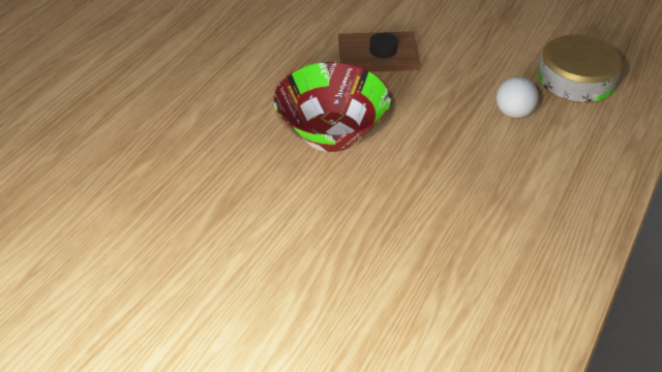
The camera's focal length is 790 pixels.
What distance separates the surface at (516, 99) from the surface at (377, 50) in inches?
Approximately 6.8 in.
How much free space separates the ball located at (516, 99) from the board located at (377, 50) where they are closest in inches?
Approximately 3.9 in.
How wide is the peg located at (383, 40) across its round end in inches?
Approximately 1.3 in.
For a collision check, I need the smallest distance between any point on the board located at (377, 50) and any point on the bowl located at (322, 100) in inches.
Approximately 2.2 in.
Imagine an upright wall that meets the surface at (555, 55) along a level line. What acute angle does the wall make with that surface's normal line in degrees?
Approximately 0°.
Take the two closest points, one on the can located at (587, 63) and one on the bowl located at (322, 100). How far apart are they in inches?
Approximately 7.3 in.
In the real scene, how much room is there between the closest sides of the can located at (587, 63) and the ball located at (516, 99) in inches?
Approximately 1.2 in.
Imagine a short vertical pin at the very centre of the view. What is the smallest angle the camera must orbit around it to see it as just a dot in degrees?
Approximately 44°.
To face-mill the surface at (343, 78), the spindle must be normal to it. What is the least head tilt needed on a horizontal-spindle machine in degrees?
Approximately 30°.
